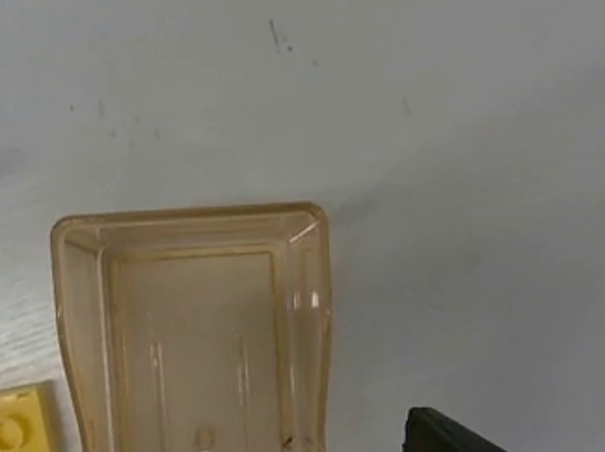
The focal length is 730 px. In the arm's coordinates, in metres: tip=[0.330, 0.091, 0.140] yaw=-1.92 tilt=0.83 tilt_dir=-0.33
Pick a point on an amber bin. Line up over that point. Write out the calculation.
Amber bin: at (194, 315)
Going straight down, the gripper lands at: (213, 368)
Gap right in the image ≈ -0.007 m
Gap up in the image ≈ 0.020 m
Image right, in the arm's axes = (cos(yaw), sin(yaw)) = (cos(-1.92), sin(-1.92)) = (-0.342, -0.940)
Image up, in the arm's axes = (-sin(yaw), cos(yaw)) = (0.940, -0.342)
Move = gap right · image right + gap up · image up = -0.007 · (-0.342, -0.940) + 0.020 · (0.940, -0.342) = (0.021, 0.000) m
Goal = tip + move = (0.330, 0.091) + (0.021, 0.000) = (0.351, 0.091) m
Distance to move = √(0.021² + 0.000²) = 0.021 m
Already lined up (within 0.02 m)? 0.021 ≥ 0.02, so no
